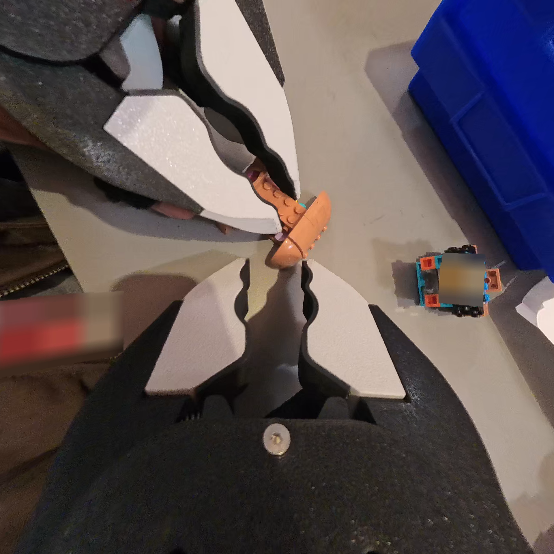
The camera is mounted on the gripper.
Query: delta depth the spot at pixel (x=412, y=83) vs the spot at pixel (x=288, y=278)?
A: 6.7 inches
B: 3.4 inches
C: 1.8 inches
Result: C
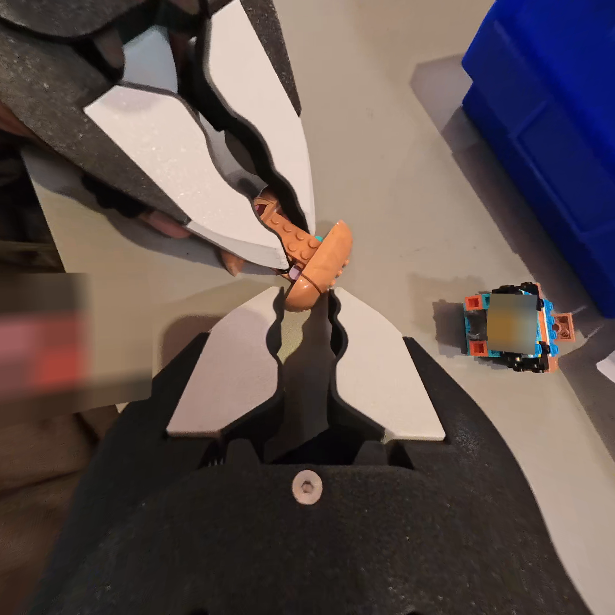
Query: delta depth the spot at pixel (x=435, y=270) vs the spot at pixel (x=208, y=30)?
A: 2.1 inches
B: 3.1 inches
Result: B
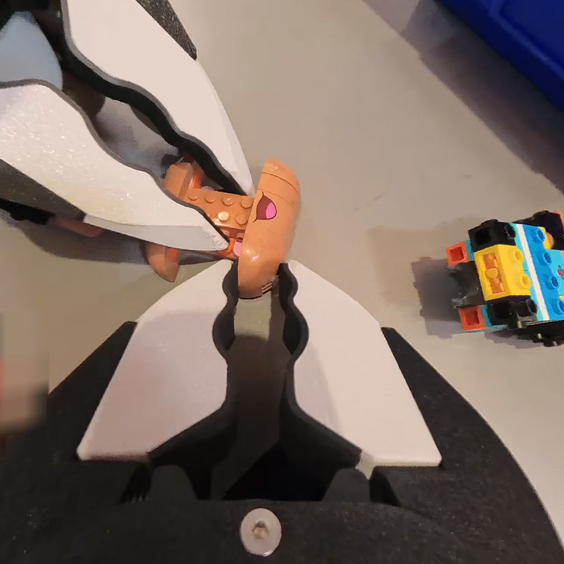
Query: delta depth the spot at pixel (x=451, y=60) vs the spot at pixel (x=329, y=270)?
A: 0.8 inches
B: 1.2 inches
Result: B
